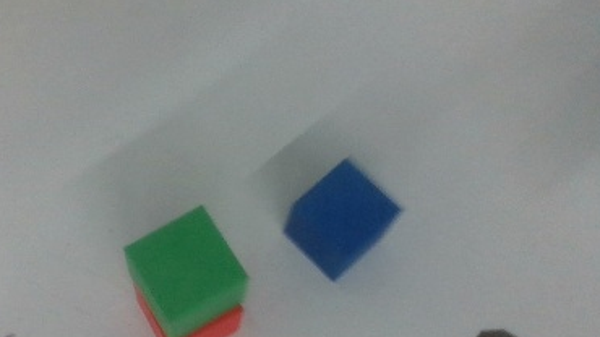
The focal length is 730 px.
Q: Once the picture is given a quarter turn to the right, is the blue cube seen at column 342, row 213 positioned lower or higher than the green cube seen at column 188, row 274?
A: Lower
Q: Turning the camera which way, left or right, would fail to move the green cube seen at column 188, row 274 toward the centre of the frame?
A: Right
